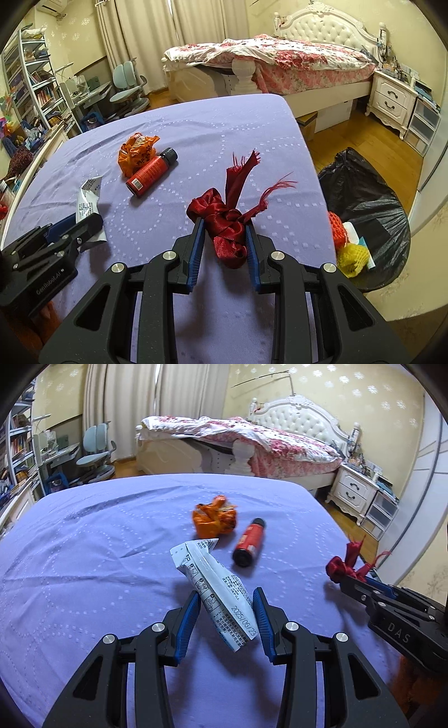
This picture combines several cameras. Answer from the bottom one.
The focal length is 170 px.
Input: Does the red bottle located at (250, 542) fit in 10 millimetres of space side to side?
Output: no
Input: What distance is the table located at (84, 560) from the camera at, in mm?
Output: around 151 millimetres
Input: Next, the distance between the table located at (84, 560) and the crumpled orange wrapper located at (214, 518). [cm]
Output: around 16.5 centimetres
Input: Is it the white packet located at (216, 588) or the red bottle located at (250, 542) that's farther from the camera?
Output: the red bottle
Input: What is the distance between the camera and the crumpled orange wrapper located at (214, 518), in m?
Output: around 0.187 metres
